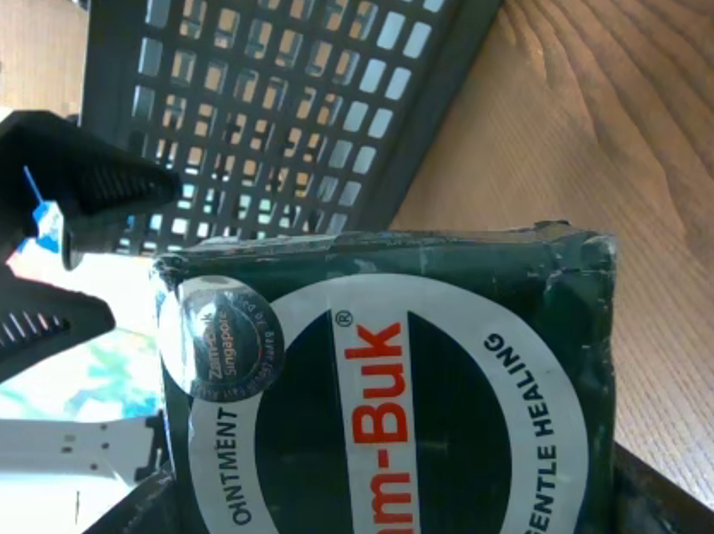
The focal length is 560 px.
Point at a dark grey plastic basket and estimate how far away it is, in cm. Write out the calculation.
Pixel: (273, 83)
Edges: (81, 117), (440, 117)
Apparent size = 440 − 81 = 359 px
True size ≈ 28.1 cm
Distance = focal length × true size / apparent size = 560 × 28.1 / 359 = 43.8 cm
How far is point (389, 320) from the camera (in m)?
0.070
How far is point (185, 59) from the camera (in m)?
0.397
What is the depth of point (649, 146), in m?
0.253
